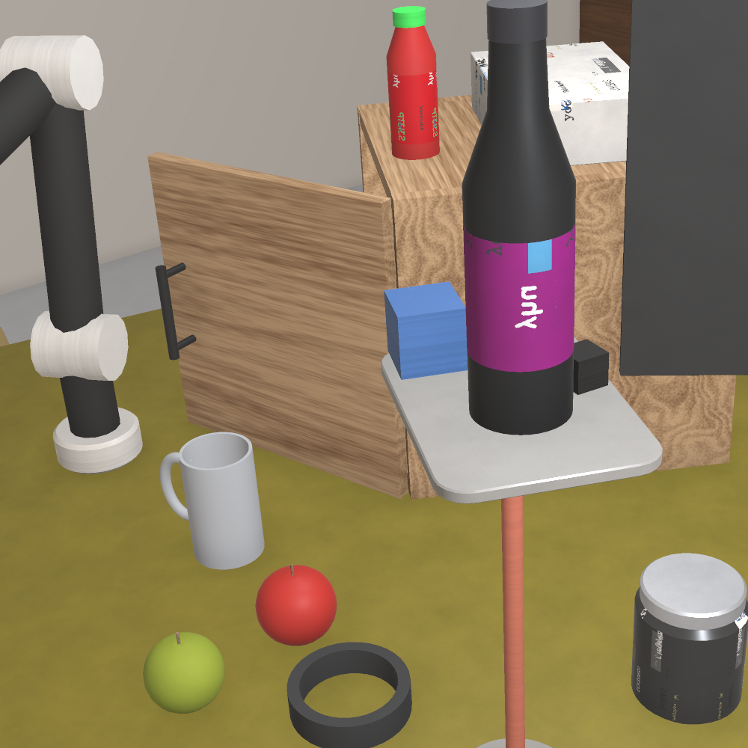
<question>Need to know if the mug at (x=218, y=499) is further from the camera than the block at (x=425, y=330).</question>
<answer>yes</answer>
<question>Between the bottle at (x=519, y=238) and the spot at pixel (x=298, y=311), how much farther out is the latter in cm? A rough figure will do. Reply in plain English.</question>
<answer>Estimated 55 cm.</answer>
<question>How far into the scene is the spot at pixel (x=1, y=209), counting from the camera in cm? A rough figure will do. Reply in plain English.</question>
<answer>Close to 381 cm.</answer>
<question>Less than 200 cm between the lens and the spot at pixel (x=693, y=360)?</question>
<answer>yes</answer>
<question>How far from the spot at pixel (x=1, y=209) is the block at (x=425, y=330) in cm? A rough figure will do. Reply in plain English.</question>
<answer>About 331 cm, straight-line.</answer>
<question>How far is the mug at (x=218, y=499) from the spot at pixel (x=662, y=117) in cm? A rough figure will do. Reply in plain English.</question>
<answer>Around 50 cm.</answer>
<question>Q: distance between the spot at pixel (x=285, y=379) and the bottle at (x=519, y=238) in cm? A rough figure will do. Reply in plain English.</question>
<answer>Estimated: 63 cm.</answer>
